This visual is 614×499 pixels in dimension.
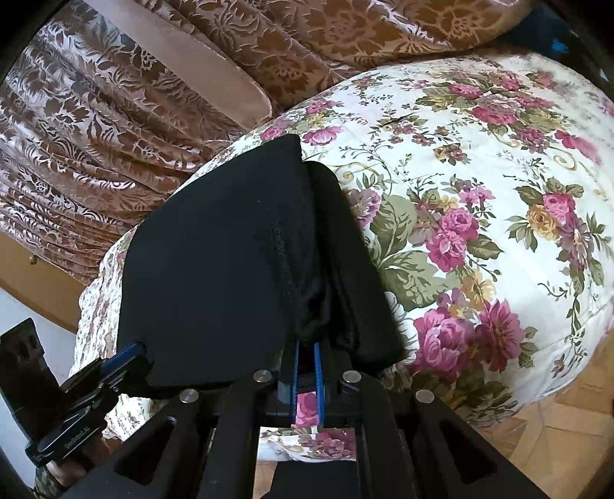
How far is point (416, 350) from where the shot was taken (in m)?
0.120

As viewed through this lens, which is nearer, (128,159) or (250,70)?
(250,70)

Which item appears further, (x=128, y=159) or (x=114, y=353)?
(x=128, y=159)

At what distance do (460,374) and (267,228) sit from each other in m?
0.156

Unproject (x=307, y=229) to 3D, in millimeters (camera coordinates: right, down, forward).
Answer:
(1, -23, 147)

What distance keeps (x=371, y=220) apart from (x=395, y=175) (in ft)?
0.200

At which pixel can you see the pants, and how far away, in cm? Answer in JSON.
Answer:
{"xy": [215, 261], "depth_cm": 17.3}

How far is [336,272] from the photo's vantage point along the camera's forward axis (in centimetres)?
14.1

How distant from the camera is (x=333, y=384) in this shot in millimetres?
79

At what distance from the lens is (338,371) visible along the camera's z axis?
3.43 inches

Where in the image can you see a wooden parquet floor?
(557,441)

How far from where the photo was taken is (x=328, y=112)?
13.62 inches

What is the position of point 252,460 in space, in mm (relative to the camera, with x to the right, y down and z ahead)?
(-13, 47, 42)

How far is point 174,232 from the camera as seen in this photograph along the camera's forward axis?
0.208 metres

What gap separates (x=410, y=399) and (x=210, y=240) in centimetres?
17.7

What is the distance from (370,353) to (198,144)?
2.034 ft

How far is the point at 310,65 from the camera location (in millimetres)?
379

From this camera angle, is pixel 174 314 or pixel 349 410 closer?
pixel 349 410

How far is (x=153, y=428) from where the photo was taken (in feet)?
0.154
